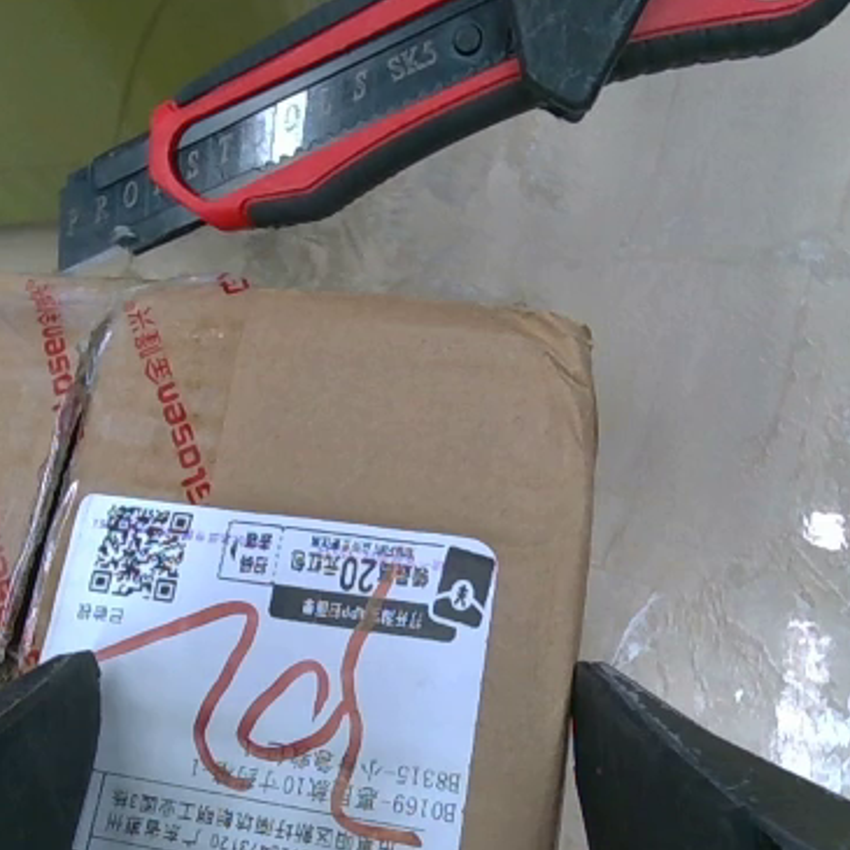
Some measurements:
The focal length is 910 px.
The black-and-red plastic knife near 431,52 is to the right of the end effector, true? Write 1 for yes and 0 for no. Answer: 1
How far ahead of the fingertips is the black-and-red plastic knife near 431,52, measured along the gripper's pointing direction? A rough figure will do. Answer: 4 inches
